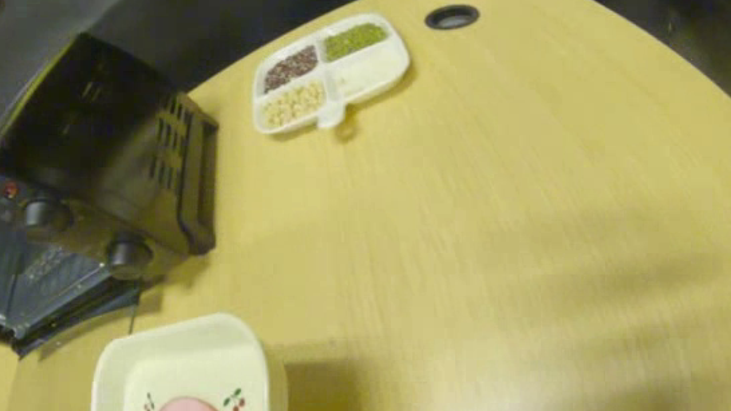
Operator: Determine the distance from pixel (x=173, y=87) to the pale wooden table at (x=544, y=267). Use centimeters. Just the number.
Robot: 41.0
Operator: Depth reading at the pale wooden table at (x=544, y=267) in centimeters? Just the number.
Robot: 22.1
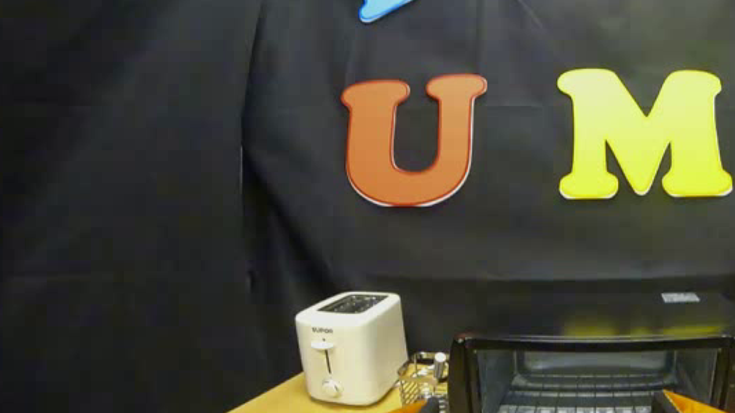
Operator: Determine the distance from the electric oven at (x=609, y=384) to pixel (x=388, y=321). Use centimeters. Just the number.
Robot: 35.1
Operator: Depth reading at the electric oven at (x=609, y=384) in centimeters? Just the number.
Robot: 47.3
